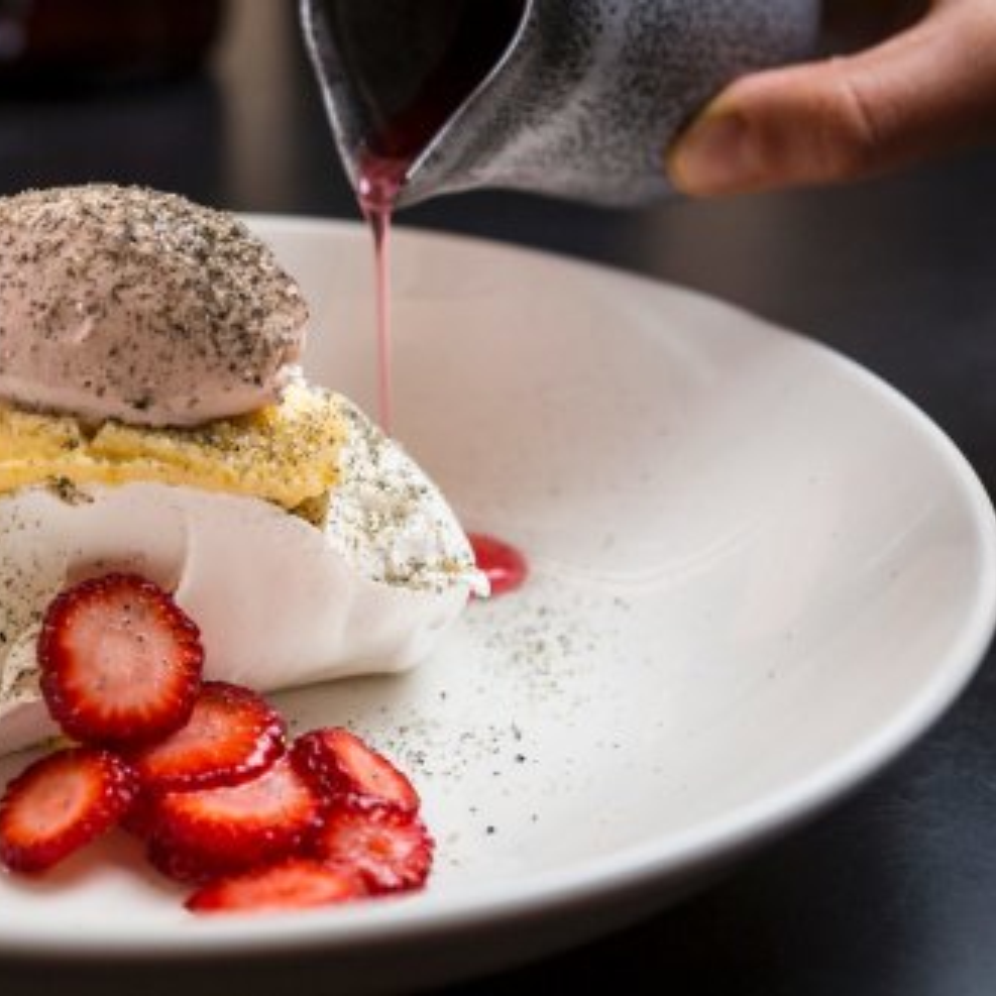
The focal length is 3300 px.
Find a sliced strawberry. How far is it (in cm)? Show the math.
Position in the image: (277, 888)
Edge pixels: (186, 900), (358, 879)
Apparent size = sqrt((358 - 186)**2 + (900 - 879)**2) = 173 px
Actual size ~ 2.3 cm
Depth = focal length * actual size / apparent size = 3300 * 2.3 / 173 = 43.9 cm
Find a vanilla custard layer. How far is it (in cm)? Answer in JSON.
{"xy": [107, 452], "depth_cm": 50.3}
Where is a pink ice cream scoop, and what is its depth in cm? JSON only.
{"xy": [86, 307], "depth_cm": 50.0}
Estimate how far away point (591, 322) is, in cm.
60.0
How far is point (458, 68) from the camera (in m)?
0.576
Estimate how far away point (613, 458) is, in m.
0.586
